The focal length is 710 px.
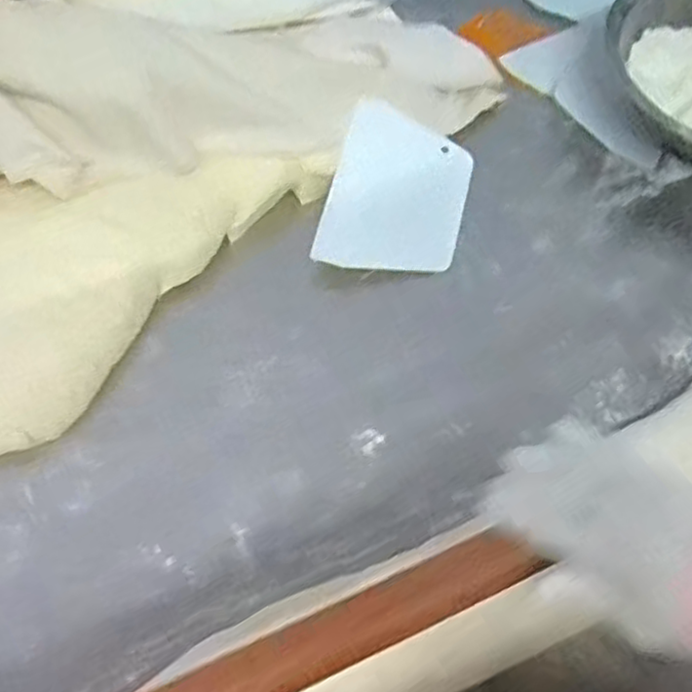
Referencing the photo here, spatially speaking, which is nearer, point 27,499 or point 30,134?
point 27,499

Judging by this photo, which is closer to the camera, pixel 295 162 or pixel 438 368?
pixel 438 368

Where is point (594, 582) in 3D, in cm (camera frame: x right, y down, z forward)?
(12.8, 12.2, 36.4)

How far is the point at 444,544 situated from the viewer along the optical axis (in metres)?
0.401

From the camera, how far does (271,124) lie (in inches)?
26.51

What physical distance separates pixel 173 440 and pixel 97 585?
0.120 m

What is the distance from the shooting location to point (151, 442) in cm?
56.6

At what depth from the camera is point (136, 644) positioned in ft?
1.600

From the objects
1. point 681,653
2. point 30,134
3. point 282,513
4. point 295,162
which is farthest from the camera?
point 295,162

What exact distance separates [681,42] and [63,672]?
2.897ft

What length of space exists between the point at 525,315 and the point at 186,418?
0.302 metres

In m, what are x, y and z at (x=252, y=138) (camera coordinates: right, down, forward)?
(-0.088, -0.195, 0.667)

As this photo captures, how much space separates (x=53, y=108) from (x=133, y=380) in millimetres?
244

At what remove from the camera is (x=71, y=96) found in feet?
1.996

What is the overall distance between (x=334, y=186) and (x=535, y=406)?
10.95 inches

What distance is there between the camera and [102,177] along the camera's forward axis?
615 millimetres

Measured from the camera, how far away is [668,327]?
2.052 ft

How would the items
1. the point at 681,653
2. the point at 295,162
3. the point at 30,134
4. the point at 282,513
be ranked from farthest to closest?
1. the point at 295,162
2. the point at 30,134
3. the point at 282,513
4. the point at 681,653

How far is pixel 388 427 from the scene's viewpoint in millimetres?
576

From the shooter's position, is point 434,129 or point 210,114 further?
point 434,129

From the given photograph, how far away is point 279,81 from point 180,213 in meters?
0.170

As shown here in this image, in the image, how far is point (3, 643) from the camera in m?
0.487

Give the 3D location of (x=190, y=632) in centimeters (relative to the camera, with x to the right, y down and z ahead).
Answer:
(-10.8, 19.9, 49.0)
